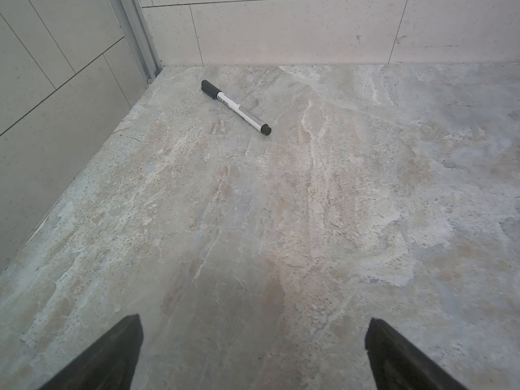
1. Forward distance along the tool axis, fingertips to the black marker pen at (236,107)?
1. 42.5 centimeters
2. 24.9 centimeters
2
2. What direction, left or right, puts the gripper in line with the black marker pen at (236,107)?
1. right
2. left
2
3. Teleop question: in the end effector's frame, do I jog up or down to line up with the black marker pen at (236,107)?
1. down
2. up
2
